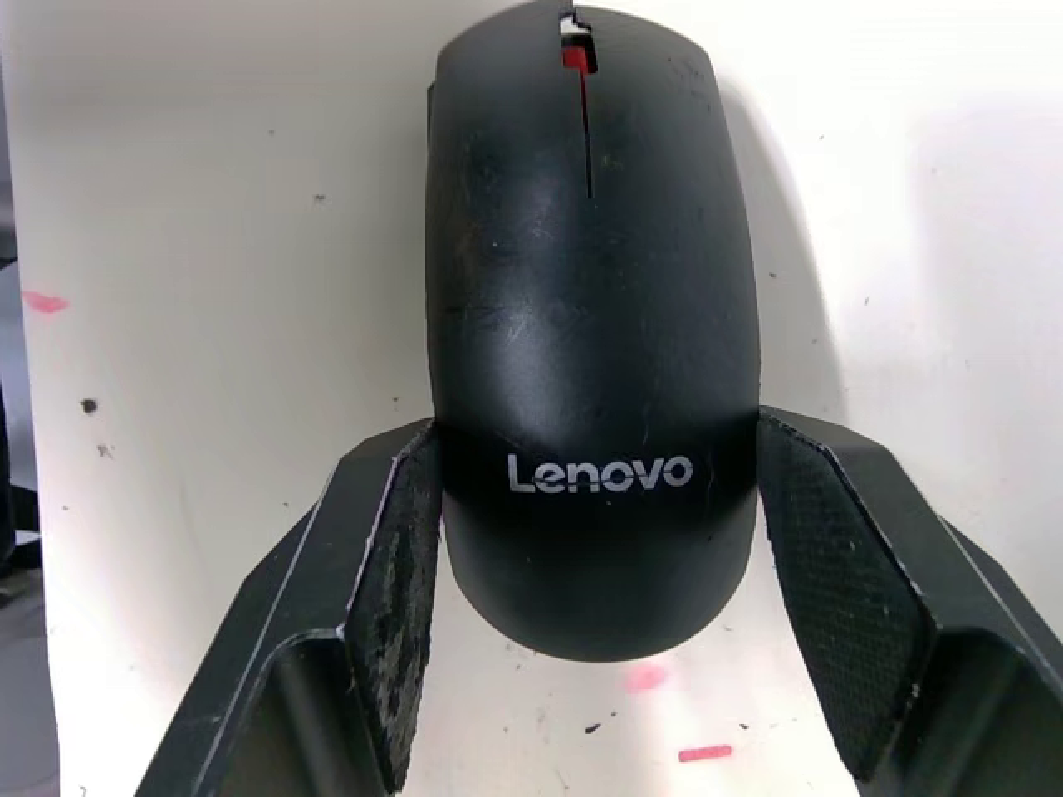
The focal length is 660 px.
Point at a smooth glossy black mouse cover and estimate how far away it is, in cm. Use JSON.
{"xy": [595, 349], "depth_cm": 9.0}
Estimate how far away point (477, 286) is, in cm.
9.5
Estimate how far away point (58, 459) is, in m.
0.140
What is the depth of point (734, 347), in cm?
9.7
